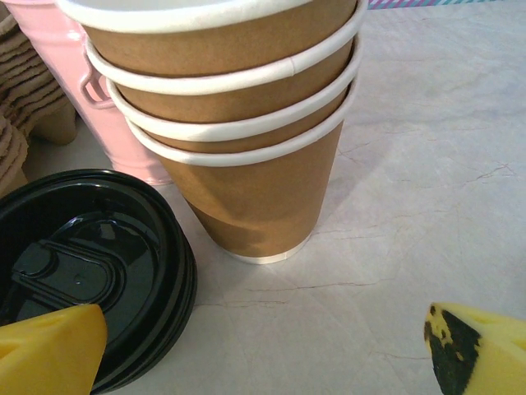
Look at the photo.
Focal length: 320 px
Input: if the hand moves 0.024 m straight ahead, does it still fall short of the black lid located at x=90, y=236
(yes/no)
Output: yes
Input: in gripper frame, up/down to the pink cup located at x=55, y=36 in m? A rough figure will do. Digits only. Use signs: + is down.
Output: -0.07
Input: Distance from the end of the fingers to the top cup located at x=183, y=37, please. I need it in m. A rough figure will do. Digits only.
Output: 0.08
